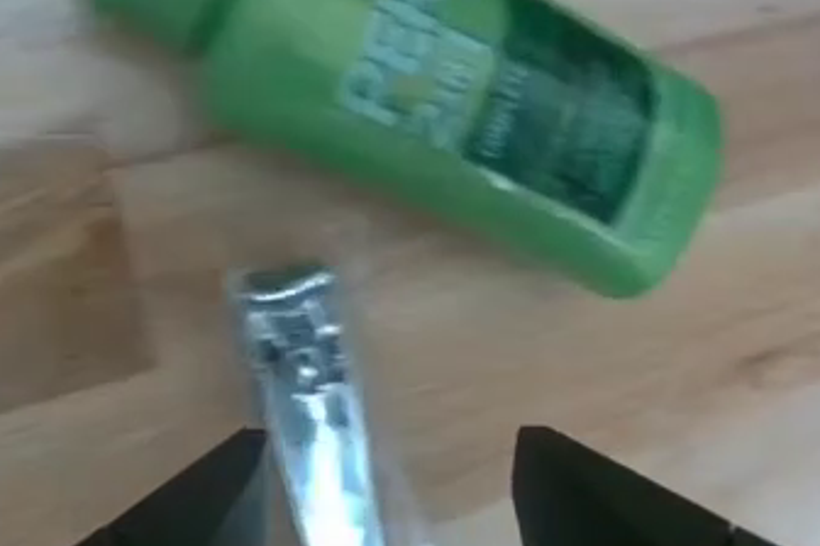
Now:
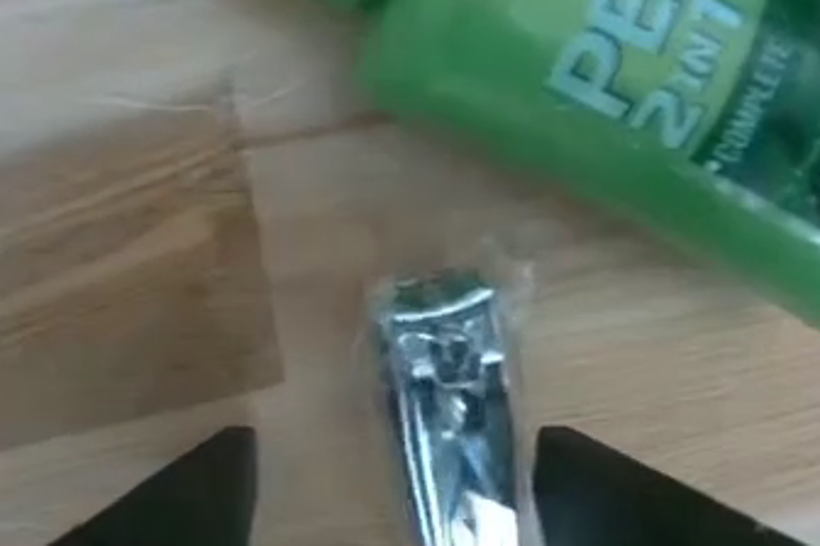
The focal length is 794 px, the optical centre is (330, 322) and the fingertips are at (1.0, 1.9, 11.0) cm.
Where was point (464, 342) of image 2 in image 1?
[304, 316]
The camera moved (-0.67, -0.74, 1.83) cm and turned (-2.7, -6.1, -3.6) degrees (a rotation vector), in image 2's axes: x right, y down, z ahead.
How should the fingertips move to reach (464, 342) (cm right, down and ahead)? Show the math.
In image 1: (304, 316)
Lens distortion: small
Without the rotation = (304, 316) rotated by (2.7, 6.1, 3.6) degrees = (390, 280)
Parallax in x = 390 - 464 = -74 px
Pixels from centre = 390 - 330 = 60 px
Depth = (focal length * move right - pixels from centre * move ahead) / parallax = (794 * (-0.67) - 60 * 1.83) / (-74) = (-531.98 - 109.8) / (-74) = -641.78 / (-74) = 8.7 cm
Right of the camera = (x - centre x) * depth / focal length = (464 - 330) * 8.7 / 794 = 1.5 cm
Down from the camera = (y - centre y) * depth / focal length = (342 - 322) * 8.7 / 794 = 0.2 cm
Offset = (right, down, depth) - fingertips = (1.5, 0.2, 8.7) - (1.0, 1.9, 11.0) = (0.5, -1.7, -2.3) cm
Between the fingers? no
